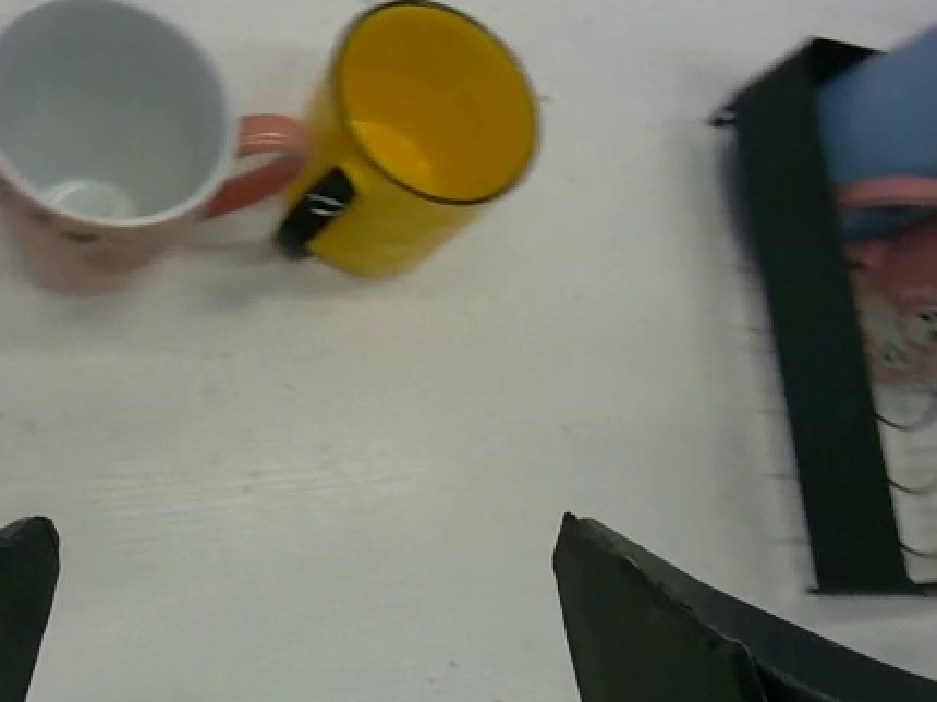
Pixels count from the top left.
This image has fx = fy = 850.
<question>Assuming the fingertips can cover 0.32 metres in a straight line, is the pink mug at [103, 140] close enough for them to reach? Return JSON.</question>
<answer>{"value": true}</answer>
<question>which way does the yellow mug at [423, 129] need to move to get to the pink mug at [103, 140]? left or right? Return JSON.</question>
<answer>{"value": "left"}</answer>
